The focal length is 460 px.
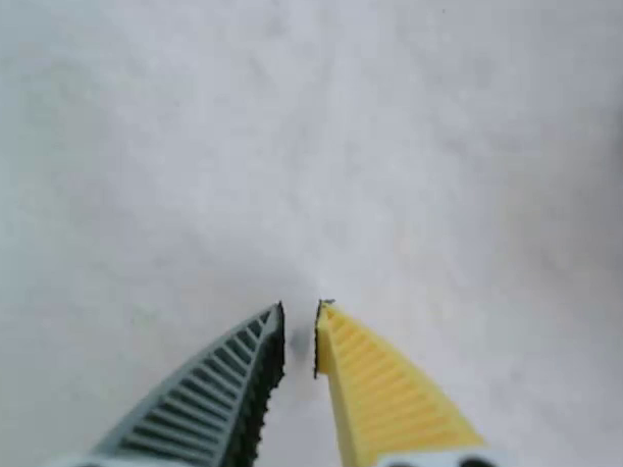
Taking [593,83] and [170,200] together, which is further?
[170,200]

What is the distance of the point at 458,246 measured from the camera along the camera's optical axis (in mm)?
129

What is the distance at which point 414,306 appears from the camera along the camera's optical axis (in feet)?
0.437

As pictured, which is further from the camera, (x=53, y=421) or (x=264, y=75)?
(x=53, y=421)

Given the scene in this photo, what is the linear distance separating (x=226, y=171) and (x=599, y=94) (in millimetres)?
102

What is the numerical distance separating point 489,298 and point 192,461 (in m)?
0.089

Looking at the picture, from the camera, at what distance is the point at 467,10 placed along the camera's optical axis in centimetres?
12.1

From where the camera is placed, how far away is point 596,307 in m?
0.124

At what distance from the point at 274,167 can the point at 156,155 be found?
0.037 m

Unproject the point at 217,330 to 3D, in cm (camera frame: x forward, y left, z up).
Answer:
(14.5, 3.0, -3.1)

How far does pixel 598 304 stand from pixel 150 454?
0.116m

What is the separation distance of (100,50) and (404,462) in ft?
0.452

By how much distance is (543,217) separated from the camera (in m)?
0.124

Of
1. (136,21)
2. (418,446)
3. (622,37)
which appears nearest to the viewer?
(418,446)

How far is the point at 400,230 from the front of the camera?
131mm

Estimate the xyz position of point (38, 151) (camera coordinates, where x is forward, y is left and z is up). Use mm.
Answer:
(148, 87, 26)

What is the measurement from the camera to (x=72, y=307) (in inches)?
6.02

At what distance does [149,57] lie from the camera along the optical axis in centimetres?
13.8

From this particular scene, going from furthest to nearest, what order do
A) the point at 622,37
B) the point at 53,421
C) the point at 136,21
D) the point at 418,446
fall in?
the point at 53,421 > the point at 136,21 > the point at 622,37 > the point at 418,446

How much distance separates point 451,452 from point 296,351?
0.228 ft

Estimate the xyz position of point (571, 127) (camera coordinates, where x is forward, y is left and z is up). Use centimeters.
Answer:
(12.0, -6.7, 2.7)

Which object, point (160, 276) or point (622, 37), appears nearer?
point (622, 37)

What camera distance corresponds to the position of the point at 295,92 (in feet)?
0.431
